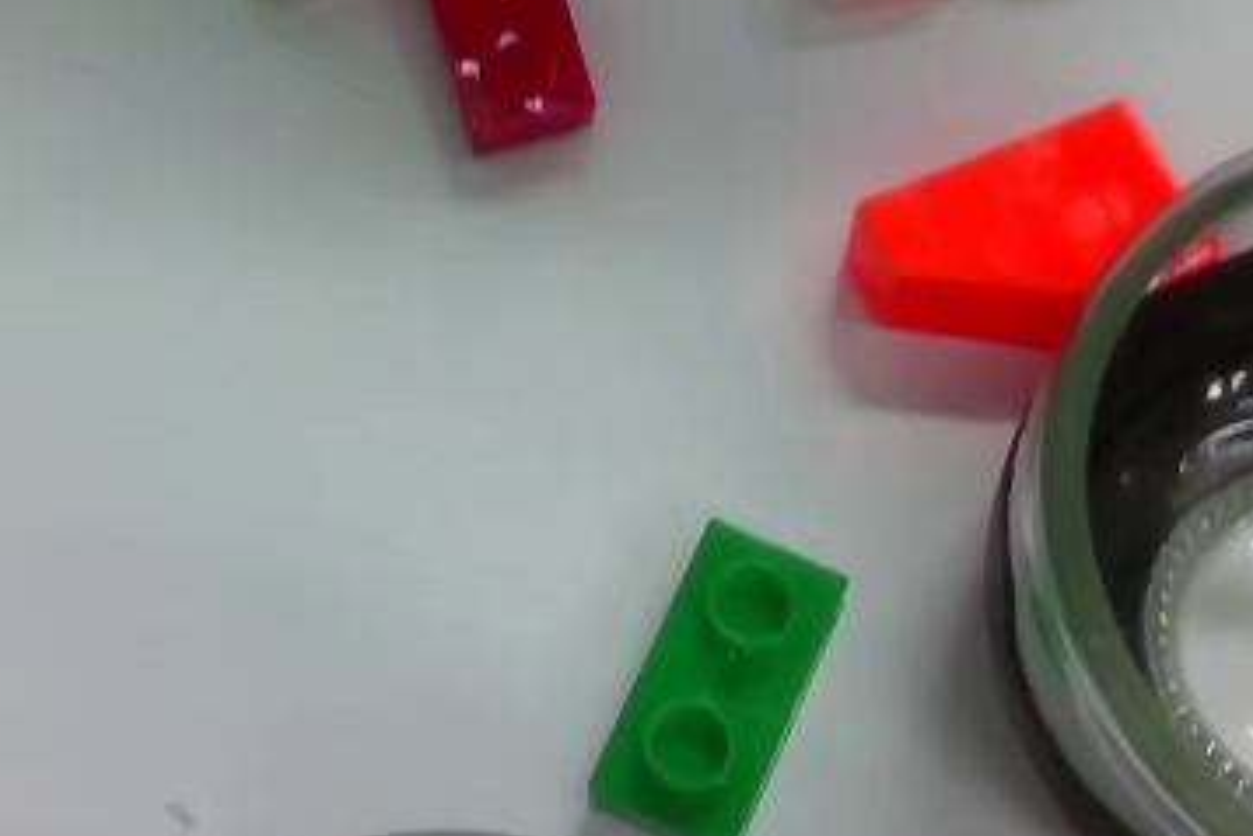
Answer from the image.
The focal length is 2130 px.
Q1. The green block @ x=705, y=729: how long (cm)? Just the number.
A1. 3.1

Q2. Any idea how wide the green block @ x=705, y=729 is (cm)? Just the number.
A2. 1.5

